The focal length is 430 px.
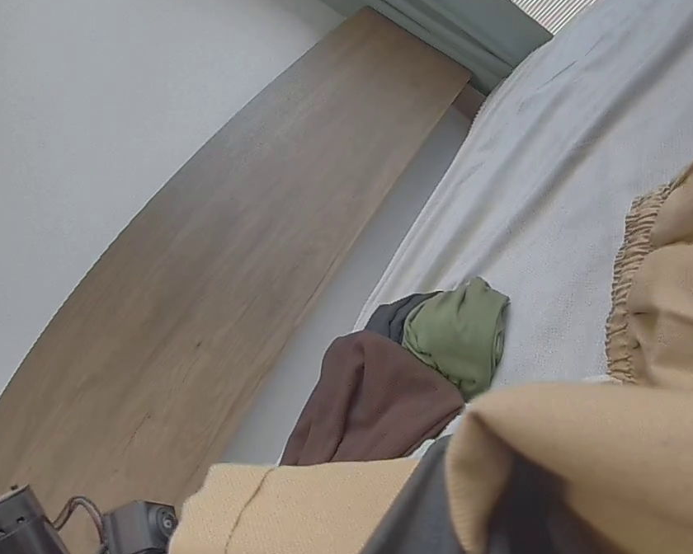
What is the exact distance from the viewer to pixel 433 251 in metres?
0.616

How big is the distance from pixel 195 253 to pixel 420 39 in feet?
2.801

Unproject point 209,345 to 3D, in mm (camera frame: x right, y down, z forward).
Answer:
(-261, 129, 826)

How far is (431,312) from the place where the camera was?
36.4cm

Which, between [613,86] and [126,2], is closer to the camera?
[613,86]

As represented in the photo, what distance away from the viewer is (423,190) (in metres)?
1.008

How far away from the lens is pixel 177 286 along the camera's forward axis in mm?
846

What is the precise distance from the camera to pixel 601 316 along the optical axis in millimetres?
224

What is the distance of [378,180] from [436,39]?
1.545 feet

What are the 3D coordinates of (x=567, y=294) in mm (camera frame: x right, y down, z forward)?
(152, 16, 272)

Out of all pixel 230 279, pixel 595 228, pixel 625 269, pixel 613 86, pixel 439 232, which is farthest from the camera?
pixel 230 279

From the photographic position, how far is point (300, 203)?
94.3cm

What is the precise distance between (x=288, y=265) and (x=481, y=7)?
80.5 cm

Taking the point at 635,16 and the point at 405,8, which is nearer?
the point at 635,16

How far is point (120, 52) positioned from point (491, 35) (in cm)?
96.3

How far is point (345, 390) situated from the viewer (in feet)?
1.366

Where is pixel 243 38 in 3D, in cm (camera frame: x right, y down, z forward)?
(-30.1, -61.4, 104.9)

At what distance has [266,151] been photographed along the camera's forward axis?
95.9 cm

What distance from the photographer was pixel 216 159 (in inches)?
36.70

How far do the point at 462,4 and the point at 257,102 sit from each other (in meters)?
0.582

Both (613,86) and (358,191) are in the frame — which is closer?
(613,86)

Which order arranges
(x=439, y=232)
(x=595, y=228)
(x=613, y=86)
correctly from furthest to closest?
1. (x=439, y=232)
2. (x=613, y=86)
3. (x=595, y=228)

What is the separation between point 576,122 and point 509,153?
0.151 meters
